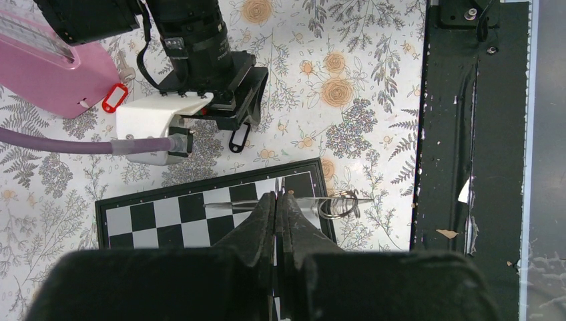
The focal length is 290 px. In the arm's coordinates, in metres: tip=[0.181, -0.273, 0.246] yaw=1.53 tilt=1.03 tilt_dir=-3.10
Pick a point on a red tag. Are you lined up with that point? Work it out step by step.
Red tag: pixel (117, 95)
Where the gripper would land if lowered straight down: (307, 205)
Offset right in the picture ≈ -0.283 m
Offset up in the picture ≈ 0.162 m
Picture right, in the arm's axes = (cos(yaw), sin(yaw)) = (cos(1.53), sin(1.53)) = (0.041, 0.999)
Picture up, in the arm's axes = (-sin(yaw), cos(yaw)) = (-0.999, 0.041)
Move = offset right × picture right + offset up × picture up = -0.283 × (0.041, 0.999) + 0.162 × (-0.999, 0.041) = (-0.173, -0.276) m
New position = tip + move = (0.181, -0.273) + (-0.173, -0.276) = (0.008, -0.549) m
Length of the move = √((-0.173)² + (-0.276)²) = 0.326 m
Lined up (within 0.02 m)? 0.326 ≥ 0.02, so no
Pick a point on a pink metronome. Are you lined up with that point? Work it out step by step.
Pink metronome: pixel (61, 76)
Where the gripper would land if lowered straight down: (307, 205)
Offset right in the picture ≈ -0.314 m
Offset up in the picture ≈ 0.163 m
Picture right, in the arm's axes = (cos(yaw), sin(yaw)) = (cos(1.53), sin(1.53)) = (0.041, 0.999)
Picture up, in the arm's axes = (-sin(yaw), cos(yaw)) = (-0.999, 0.041)
Move = offset right × picture right + offset up × picture up = -0.314 × (0.041, 0.999) + 0.163 × (-0.999, 0.041) = (-0.176, -0.307) m
New position = tip + move = (0.181, -0.273) + (-0.176, -0.307) = (0.005, -0.580) m
Length of the move = √((-0.176)² + (-0.307)²) = 0.354 m
Lined up (within 0.02 m)? 0.354 ≥ 0.02, so no
